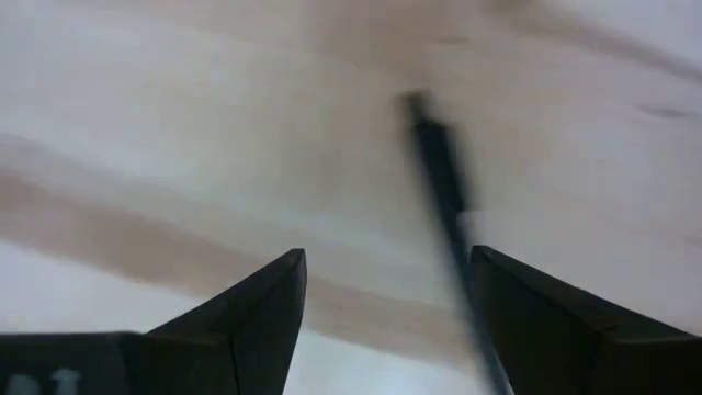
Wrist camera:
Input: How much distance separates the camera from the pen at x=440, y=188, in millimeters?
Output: about 111 mm
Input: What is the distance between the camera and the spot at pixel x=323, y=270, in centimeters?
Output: about 12.9 cm
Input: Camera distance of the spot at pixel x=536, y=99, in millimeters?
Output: about 101 mm
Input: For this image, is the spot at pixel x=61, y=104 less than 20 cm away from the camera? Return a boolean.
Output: true
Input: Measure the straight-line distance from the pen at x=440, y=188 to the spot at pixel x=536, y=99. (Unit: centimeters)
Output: about 3.7 cm
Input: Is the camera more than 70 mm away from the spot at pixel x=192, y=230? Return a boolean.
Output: true
